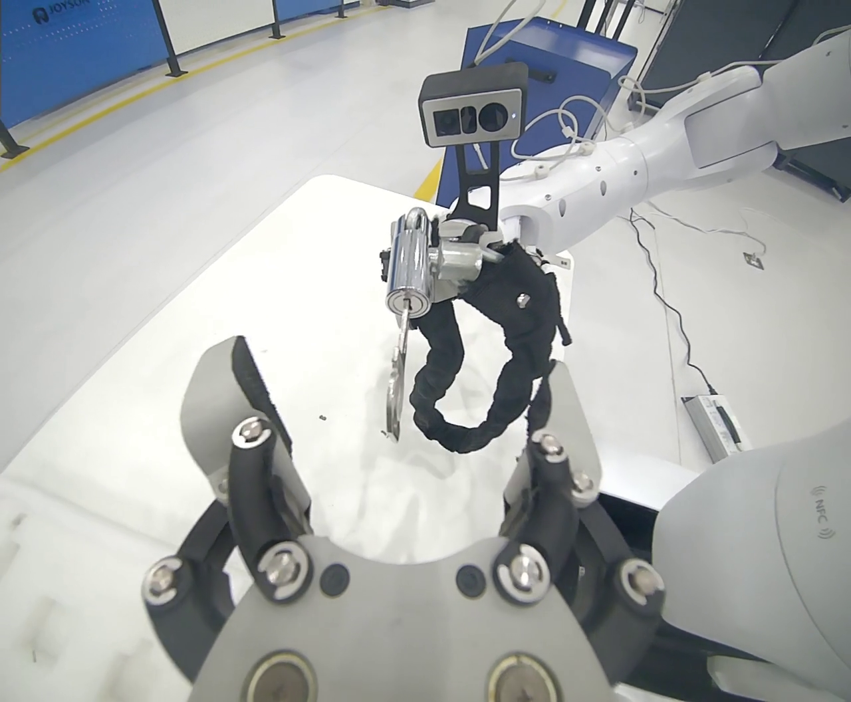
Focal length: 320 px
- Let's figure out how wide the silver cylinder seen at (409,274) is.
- 0.017 m
